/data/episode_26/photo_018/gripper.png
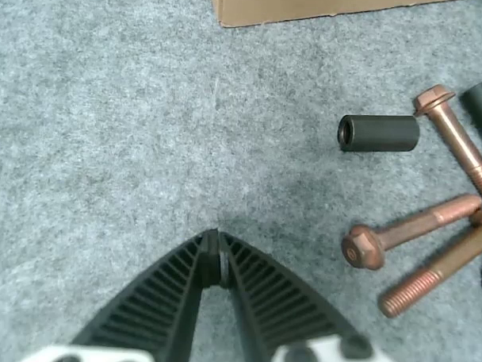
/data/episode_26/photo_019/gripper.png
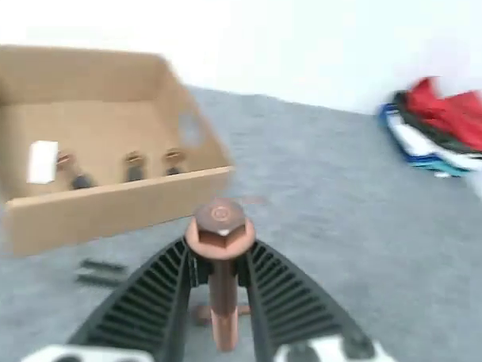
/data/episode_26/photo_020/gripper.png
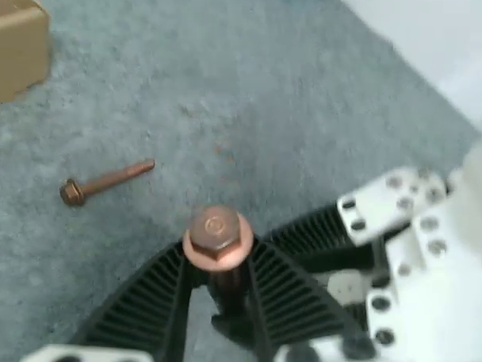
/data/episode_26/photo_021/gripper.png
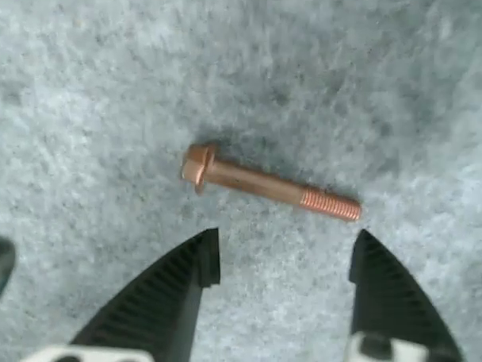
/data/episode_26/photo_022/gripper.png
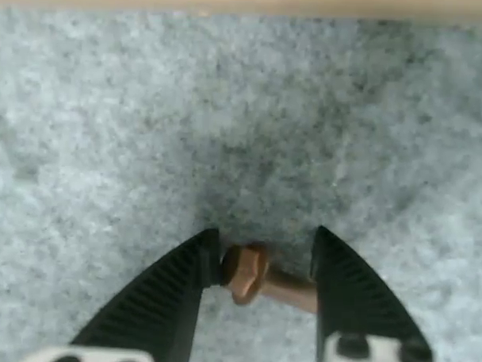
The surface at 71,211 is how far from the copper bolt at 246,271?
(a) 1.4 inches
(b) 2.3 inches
(b) 2.3 inches
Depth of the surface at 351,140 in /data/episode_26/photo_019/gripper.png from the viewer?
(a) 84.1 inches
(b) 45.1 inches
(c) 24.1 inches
(c) 24.1 inches
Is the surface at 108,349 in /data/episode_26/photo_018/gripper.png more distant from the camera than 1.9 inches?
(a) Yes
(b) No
(a) Yes
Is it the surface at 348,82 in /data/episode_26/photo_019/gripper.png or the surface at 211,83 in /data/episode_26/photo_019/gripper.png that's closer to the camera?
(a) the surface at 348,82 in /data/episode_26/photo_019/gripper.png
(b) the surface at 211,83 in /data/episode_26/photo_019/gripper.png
(b) the surface at 211,83 in /data/episode_26/photo_019/gripper.png
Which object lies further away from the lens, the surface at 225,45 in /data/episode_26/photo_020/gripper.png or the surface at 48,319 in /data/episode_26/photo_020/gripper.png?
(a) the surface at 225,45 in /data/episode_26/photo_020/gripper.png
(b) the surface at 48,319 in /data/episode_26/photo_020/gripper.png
(a) the surface at 225,45 in /data/episode_26/photo_020/gripper.png
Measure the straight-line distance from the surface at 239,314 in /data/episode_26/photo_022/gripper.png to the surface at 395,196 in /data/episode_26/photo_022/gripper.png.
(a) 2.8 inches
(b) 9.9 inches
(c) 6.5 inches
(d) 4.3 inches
(a) 2.8 inches
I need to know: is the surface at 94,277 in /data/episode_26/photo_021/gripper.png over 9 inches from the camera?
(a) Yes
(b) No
(b) No
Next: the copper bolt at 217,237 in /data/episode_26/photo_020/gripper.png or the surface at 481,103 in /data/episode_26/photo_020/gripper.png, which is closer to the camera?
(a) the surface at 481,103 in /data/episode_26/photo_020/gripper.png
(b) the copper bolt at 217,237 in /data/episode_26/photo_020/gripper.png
(b) the copper bolt at 217,237 in /data/episode_26/photo_020/gripper.png
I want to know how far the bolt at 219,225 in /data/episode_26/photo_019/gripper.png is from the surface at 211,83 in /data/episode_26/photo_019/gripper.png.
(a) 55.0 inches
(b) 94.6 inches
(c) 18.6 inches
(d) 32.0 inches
(c) 18.6 inches
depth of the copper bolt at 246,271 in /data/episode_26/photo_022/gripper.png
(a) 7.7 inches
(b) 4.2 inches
(b) 4.2 inches
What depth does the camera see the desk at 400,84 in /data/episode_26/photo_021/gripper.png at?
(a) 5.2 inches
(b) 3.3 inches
(a) 5.2 inches
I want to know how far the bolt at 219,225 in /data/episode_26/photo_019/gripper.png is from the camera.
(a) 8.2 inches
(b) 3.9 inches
(b) 3.9 inches
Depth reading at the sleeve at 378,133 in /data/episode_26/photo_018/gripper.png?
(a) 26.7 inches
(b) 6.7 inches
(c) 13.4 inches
(b) 6.7 inches
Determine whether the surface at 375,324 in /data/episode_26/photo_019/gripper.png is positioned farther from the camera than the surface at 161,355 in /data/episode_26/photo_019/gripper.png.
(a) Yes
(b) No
(a) Yes
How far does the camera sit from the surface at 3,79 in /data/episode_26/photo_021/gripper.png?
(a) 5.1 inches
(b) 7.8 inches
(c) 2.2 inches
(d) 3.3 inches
(a) 5.1 inches
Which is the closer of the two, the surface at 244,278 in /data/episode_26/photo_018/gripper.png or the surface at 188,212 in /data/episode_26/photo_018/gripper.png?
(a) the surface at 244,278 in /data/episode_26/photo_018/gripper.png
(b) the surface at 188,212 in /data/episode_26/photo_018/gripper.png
(a) the surface at 244,278 in /data/episode_26/photo_018/gripper.png
